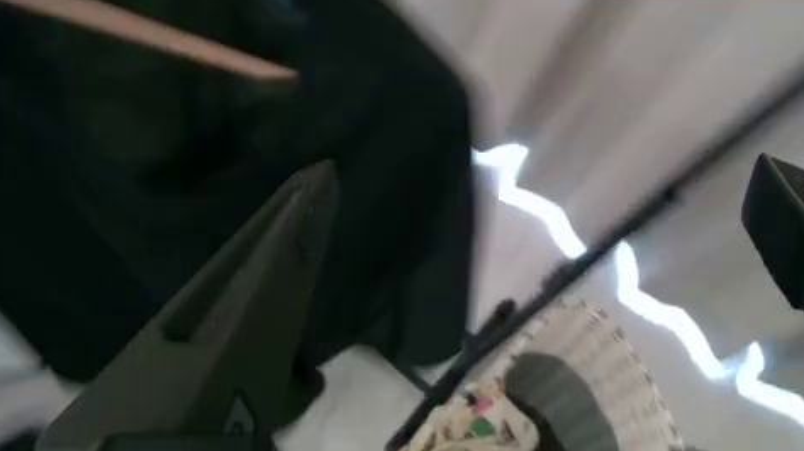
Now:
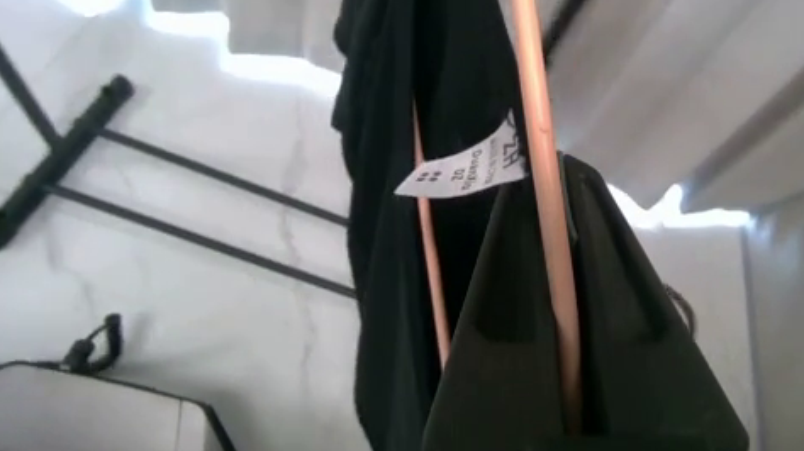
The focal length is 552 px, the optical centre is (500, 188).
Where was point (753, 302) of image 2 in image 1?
out of view
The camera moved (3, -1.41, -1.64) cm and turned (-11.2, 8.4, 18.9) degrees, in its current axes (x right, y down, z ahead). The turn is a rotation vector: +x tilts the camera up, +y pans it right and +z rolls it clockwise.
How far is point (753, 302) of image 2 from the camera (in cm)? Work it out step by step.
Same point in image 1: out of view, so can't triangulate
Depth ≈ 148.6 cm
